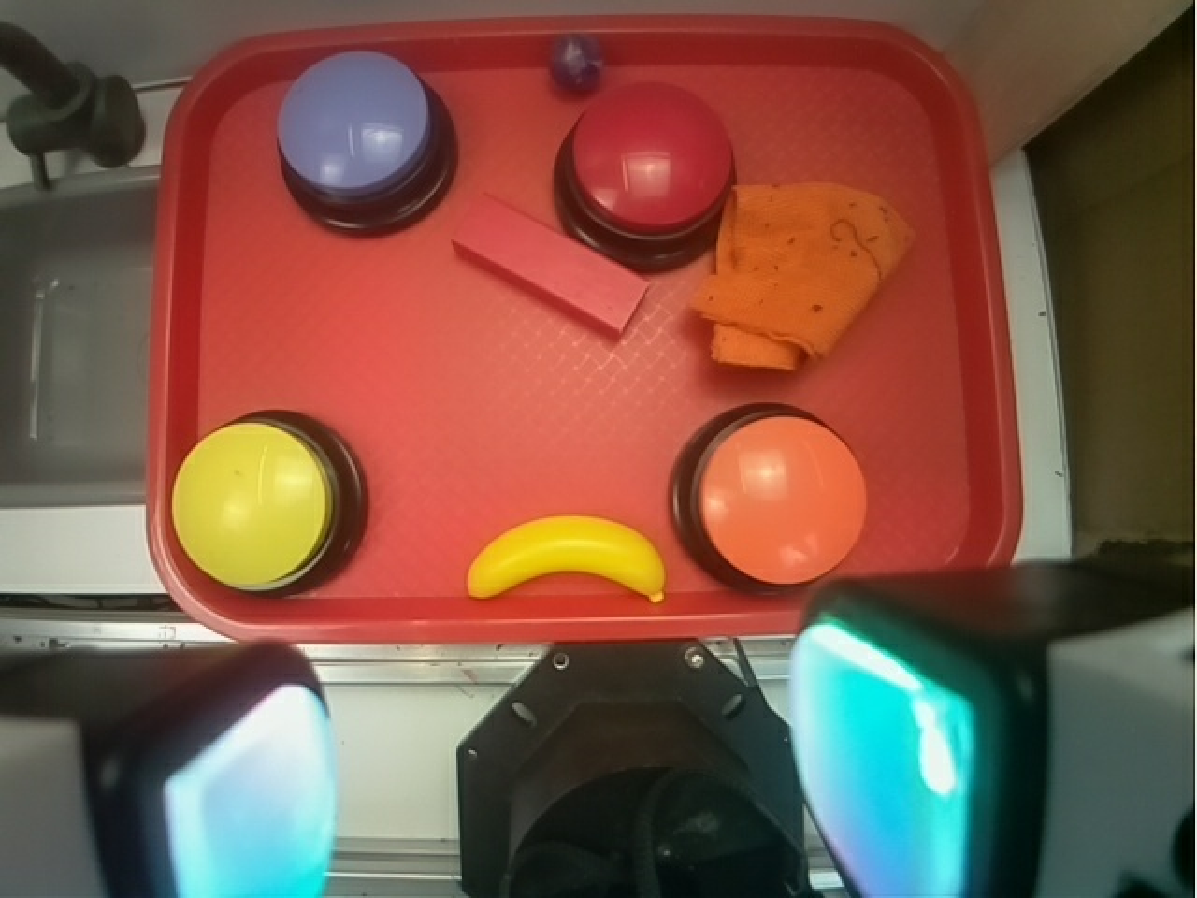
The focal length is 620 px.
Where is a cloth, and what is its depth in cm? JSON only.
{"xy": [805, 274], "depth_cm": 28.4}
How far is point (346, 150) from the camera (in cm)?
29.3
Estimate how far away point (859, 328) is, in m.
0.307
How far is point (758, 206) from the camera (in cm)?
29.0
